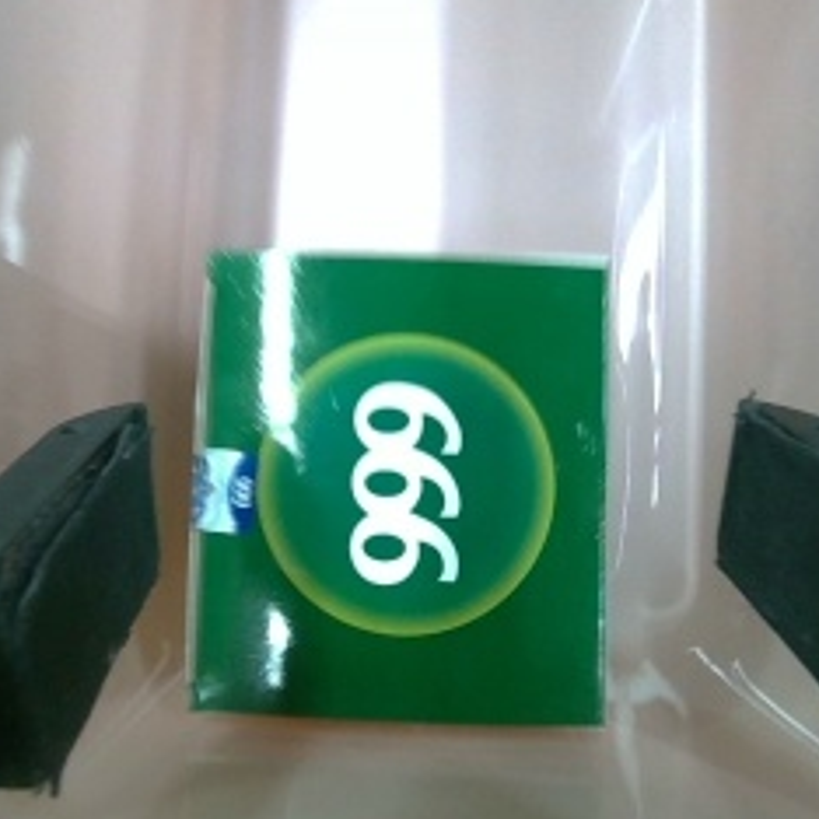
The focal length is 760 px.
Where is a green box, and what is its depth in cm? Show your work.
Location: (400, 582)
Opposite edges: (399, 257), (399, 719)
Size in the image = 719 - 257 = 462 px
Real size ≈ 8.6 cm
Depth = focal length × real size / size in the image = 760 × 8.6 / 462 = 14.1 cm
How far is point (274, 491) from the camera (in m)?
0.143
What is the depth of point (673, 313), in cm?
22.8
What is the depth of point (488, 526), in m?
0.142
